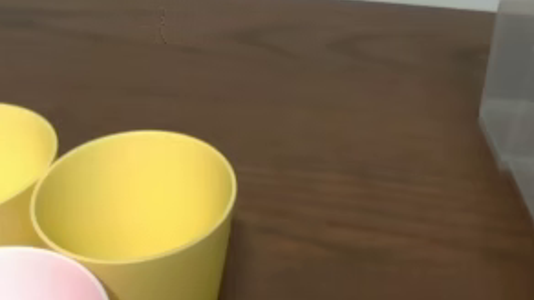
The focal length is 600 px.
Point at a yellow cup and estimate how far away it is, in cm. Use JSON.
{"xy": [136, 194], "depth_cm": 27.4}
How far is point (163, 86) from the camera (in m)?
0.45
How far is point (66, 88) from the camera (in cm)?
43.2
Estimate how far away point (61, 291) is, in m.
0.20
